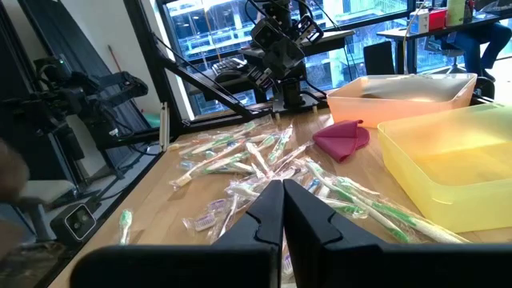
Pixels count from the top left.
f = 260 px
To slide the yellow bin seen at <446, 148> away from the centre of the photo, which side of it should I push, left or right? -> Left.
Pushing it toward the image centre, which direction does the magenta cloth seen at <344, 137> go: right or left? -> Left.
